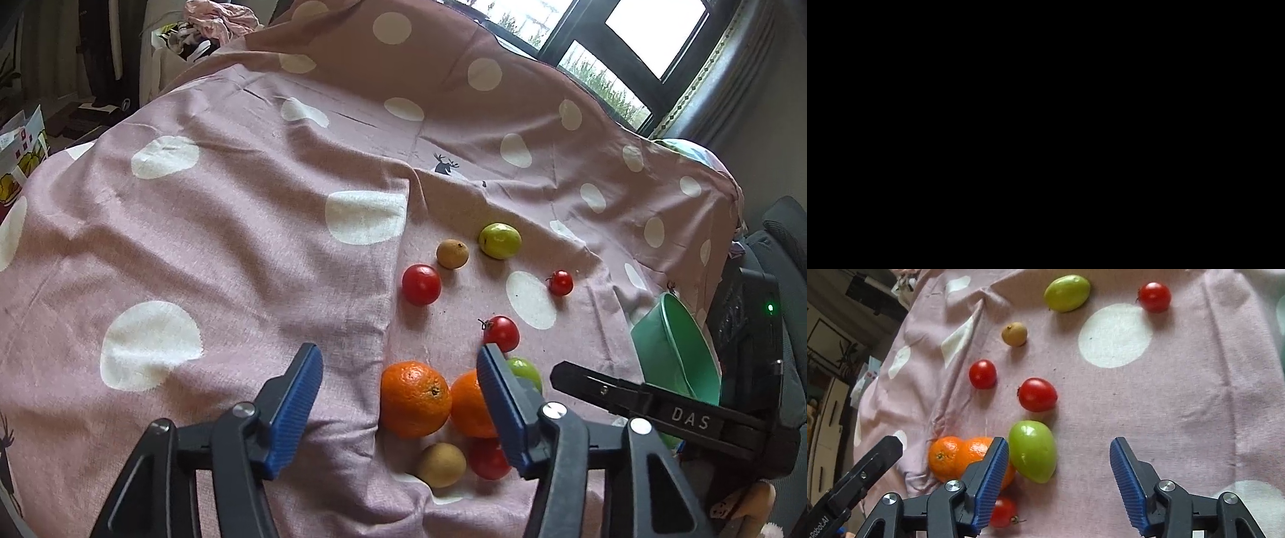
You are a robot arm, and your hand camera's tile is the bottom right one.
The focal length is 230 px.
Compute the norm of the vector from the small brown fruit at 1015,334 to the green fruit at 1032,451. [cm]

12.3cm

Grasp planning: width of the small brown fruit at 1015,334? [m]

0.027m

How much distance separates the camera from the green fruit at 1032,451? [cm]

14.2cm

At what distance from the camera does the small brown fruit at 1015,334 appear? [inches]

8.7in

